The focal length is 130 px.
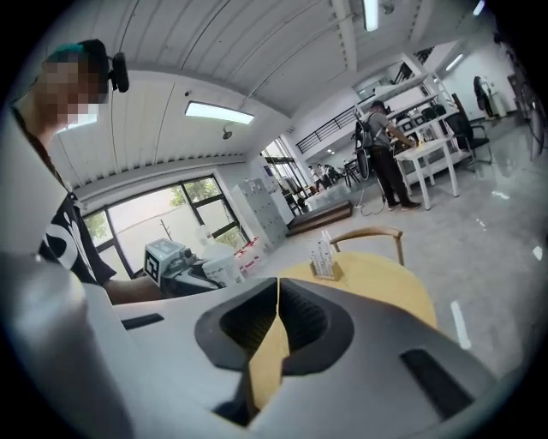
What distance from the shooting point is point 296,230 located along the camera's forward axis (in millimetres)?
3457

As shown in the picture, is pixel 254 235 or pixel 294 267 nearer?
pixel 294 267

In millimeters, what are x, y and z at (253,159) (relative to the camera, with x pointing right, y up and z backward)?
(-877, 2034, -4428)

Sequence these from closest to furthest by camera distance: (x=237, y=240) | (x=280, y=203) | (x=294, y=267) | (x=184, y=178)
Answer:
1. (x=294, y=267)
2. (x=184, y=178)
3. (x=237, y=240)
4. (x=280, y=203)

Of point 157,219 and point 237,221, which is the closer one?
point 157,219

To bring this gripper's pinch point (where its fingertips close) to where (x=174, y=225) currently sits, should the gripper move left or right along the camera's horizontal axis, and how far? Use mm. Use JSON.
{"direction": "left", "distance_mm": 2185}

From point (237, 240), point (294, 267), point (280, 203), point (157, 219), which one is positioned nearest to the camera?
point (294, 267)

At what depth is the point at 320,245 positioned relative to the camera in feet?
1.35

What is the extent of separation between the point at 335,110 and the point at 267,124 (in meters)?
5.56

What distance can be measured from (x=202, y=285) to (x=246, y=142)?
3.98 m

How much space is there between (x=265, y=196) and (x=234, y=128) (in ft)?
6.14

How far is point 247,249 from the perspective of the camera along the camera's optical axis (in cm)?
264.1

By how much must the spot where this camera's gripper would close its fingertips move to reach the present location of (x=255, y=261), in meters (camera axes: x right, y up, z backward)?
(-0.462, -0.886, -2.488)

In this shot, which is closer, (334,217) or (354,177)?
(334,217)

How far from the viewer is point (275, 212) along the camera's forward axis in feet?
11.92

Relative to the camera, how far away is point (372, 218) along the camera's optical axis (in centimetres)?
195.7

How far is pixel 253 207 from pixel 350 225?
217.0 centimetres

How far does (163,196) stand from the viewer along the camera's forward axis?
2.26m

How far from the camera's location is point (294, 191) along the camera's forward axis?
199.92 inches

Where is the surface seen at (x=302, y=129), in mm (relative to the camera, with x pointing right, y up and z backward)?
(1497, 5305, -6959)

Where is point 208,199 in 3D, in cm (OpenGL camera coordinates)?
(-179.5, 43.1, -308.8)

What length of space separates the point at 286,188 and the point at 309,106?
2.89 metres

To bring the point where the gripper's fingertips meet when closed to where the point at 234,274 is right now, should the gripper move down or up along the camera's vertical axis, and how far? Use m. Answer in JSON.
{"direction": "down", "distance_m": 0.052}

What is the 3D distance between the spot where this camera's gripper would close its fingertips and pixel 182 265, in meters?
0.23

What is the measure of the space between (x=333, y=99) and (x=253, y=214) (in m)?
7.65

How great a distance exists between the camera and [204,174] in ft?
10.12

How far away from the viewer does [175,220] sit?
2.34 metres
